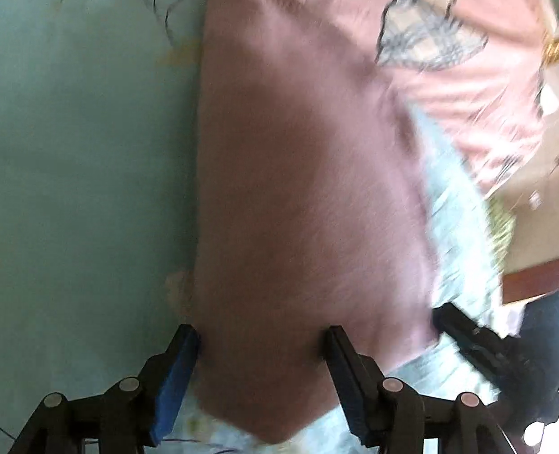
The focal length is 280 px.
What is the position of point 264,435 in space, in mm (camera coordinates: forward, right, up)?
(98, -5, -92)

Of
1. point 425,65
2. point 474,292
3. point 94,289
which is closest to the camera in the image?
point 94,289

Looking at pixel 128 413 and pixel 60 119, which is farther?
pixel 60 119

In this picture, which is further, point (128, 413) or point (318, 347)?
point (318, 347)

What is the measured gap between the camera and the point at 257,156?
128 mm

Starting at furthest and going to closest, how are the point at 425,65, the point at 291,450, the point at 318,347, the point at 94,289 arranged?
the point at 425,65
the point at 291,450
the point at 318,347
the point at 94,289

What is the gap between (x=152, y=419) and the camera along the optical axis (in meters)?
0.05

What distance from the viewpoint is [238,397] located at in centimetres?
10.2

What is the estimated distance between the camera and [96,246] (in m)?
0.09

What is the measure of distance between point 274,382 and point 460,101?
48.8 centimetres

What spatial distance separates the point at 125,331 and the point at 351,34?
1.141 feet

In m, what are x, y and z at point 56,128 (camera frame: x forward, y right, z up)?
(0.087, -0.096, 0.048)

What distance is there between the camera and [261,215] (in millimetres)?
121

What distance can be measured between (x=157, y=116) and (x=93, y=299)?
0.294ft

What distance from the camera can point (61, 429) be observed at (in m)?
0.04

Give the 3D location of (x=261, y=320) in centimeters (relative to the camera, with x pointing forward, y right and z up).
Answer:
(10.9, -0.7, -3.8)

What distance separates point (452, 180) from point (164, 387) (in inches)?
18.26

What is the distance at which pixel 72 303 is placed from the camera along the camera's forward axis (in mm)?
81

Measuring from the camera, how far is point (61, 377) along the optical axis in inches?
2.82

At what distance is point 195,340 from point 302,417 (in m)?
0.06

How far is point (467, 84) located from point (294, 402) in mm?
485

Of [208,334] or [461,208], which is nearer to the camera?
[208,334]

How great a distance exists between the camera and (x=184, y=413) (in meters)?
0.10
